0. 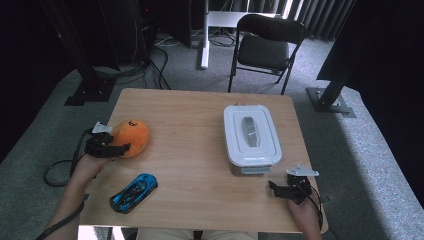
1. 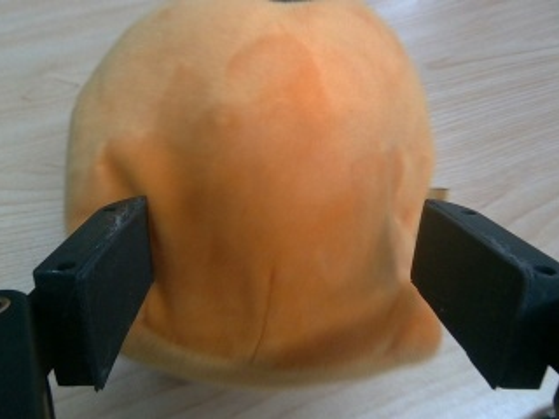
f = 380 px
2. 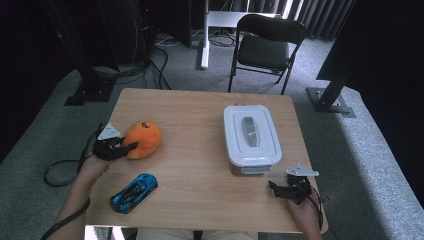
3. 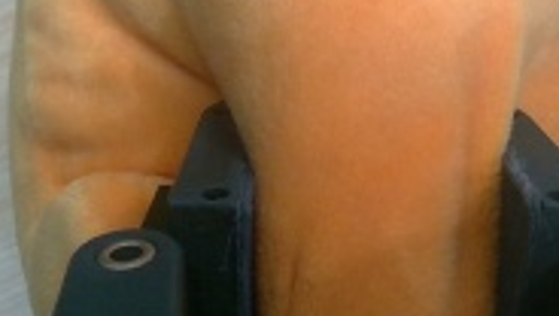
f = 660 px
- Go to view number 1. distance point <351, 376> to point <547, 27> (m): 0.273
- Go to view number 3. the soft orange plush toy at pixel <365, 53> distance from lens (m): 0.080
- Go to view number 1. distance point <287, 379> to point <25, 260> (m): 0.127
